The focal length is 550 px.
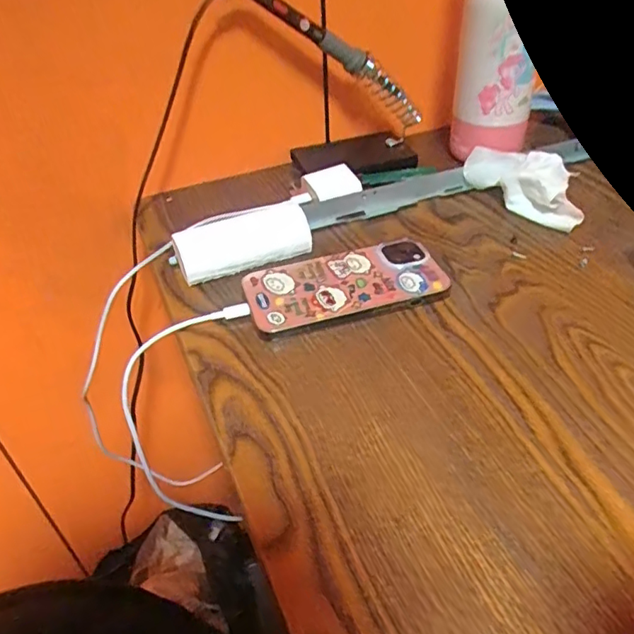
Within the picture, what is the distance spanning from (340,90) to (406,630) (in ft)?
1.452

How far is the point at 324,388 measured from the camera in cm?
33.8

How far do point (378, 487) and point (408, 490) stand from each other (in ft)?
0.051

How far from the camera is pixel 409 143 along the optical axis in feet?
1.786

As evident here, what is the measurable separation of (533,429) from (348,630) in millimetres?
148

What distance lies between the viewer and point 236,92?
0.512 meters

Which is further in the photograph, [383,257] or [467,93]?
[467,93]

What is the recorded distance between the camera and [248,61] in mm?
496

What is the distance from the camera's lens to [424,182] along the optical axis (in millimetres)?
495

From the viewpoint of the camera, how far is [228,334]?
38.1cm

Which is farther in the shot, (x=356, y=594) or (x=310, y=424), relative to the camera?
(x=310, y=424)

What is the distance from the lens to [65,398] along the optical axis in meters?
0.750

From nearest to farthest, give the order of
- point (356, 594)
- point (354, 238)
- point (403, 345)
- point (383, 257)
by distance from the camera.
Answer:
point (356, 594) → point (403, 345) → point (383, 257) → point (354, 238)

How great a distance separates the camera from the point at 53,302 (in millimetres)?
632

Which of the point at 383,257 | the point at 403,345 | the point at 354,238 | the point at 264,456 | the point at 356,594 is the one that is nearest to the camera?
the point at 356,594

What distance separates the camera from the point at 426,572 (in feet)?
0.837

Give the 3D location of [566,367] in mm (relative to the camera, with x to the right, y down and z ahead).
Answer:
(154, 31, 342)

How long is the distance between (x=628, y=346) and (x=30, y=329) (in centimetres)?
60.0

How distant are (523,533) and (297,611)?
0.113 metres

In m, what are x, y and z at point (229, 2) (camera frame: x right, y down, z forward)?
(-0.064, -0.231, 0.408)

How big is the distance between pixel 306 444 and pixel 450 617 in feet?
0.365

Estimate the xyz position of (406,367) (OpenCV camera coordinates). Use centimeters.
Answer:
(5.6, 3.2, 34.6)

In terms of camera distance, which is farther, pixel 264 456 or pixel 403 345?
pixel 403 345
